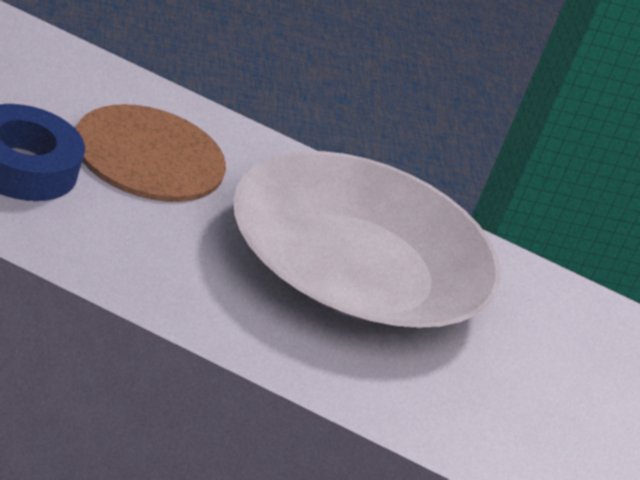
85 centimeters: is the surface at (103, 69) farther than that from the camera?
A. No B. Yes
B. Yes
How far do you reckon the coaster at pixel (151, 153) is from the plate at pixel (367, 239)?
A. 13.2 centimeters B. 7.0 centimeters
A. 13.2 centimeters
How far back from the lens is the surface at (627, 100)?
A. 111.7 centimeters B. 27.5 centimeters C. 224.9 centimeters D. 55.5 centimeters
C. 224.9 centimeters
Find the distance between the surface at (303, 241) and the surface at (103, 69).
A. 18.2 centimeters B. 39.9 centimeters C. 8.3 centimeters D. 87.6 centimeters
A. 18.2 centimeters
